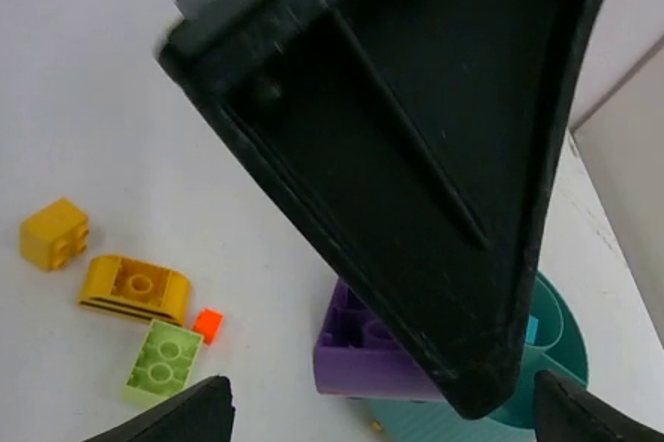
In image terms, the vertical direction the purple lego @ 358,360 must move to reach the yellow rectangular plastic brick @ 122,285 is up.
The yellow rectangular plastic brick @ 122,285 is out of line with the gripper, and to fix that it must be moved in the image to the right.
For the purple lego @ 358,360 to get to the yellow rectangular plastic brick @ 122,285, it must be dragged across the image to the left.
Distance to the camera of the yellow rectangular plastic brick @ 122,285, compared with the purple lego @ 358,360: farther.
